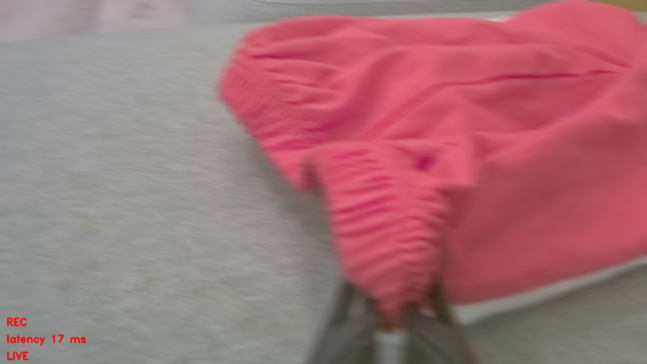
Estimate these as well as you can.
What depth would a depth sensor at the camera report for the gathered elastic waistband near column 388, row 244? approx. 8.9 cm
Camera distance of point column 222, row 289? approx. 13.4 cm
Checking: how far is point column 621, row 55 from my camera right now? approx. 20.0 cm
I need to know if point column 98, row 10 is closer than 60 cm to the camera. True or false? false
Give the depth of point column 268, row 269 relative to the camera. approx. 13.9 cm
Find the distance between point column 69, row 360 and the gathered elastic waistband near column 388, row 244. approx. 9.2 cm
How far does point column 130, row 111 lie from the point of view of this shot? approx. 21.2 cm
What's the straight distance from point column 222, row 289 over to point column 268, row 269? approx. 1.5 cm
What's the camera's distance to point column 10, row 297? approx. 13.3 cm
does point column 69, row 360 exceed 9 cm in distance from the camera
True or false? true
